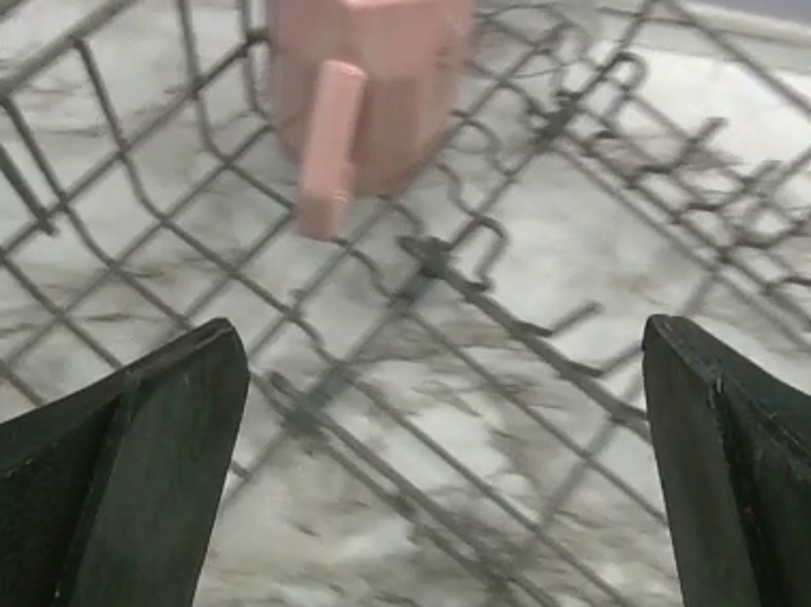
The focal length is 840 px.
To move the dish rack seen at 797,208 farther from the frame's centre, would a right or left pan of the camera help?
[1] left
[2] right
[1]
If the camera rolled a half turn around its lens axis, which side of the image would the dish rack seen at 797,208 be on, left or right?
[1] right
[2] left
[2]
